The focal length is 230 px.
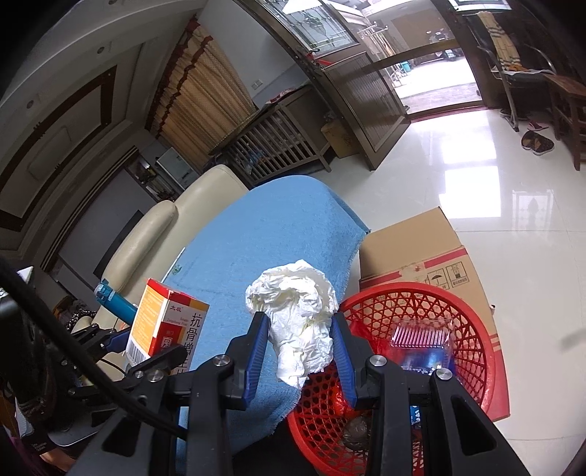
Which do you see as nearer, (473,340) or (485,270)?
(473,340)

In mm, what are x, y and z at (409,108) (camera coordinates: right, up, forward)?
(1257, 1676, 1878)

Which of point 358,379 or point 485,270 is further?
point 485,270

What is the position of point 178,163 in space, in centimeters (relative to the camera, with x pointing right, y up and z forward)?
(-255.0, 204.1, 406.1)

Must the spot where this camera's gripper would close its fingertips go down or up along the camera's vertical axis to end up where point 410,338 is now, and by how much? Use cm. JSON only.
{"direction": "down", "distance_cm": 5.6}

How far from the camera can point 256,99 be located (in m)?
2.39

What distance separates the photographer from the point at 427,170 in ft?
4.05

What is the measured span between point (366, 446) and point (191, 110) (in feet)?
13.74

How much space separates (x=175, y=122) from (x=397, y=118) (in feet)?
12.42

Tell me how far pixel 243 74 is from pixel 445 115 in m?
2.40

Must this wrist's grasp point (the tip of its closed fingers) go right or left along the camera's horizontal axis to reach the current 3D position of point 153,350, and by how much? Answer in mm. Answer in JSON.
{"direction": "left", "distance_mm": 111}

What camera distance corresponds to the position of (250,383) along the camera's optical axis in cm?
7.1

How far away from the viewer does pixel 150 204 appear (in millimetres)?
3996

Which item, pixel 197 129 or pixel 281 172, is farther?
pixel 197 129

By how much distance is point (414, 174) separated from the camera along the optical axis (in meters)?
1.29

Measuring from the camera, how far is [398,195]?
1.26 m

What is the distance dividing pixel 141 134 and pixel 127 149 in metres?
0.49

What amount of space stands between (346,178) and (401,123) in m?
0.87

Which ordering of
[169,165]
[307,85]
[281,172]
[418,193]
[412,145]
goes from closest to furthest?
[418,193] → [412,145] → [307,85] → [281,172] → [169,165]

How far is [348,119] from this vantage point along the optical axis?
1363mm

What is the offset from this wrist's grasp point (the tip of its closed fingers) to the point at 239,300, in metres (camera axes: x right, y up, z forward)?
(-0.099, -0.034, 0.239)

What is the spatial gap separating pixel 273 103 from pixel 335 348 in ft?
7.05

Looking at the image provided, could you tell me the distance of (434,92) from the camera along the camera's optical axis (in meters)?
1.79

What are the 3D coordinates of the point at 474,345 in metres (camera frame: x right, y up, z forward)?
(0.188, -0.092, 0.171)

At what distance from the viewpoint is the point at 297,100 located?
1789 mm

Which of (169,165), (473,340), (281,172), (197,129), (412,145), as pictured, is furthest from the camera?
(169,165)

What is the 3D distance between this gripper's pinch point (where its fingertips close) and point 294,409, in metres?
0.18
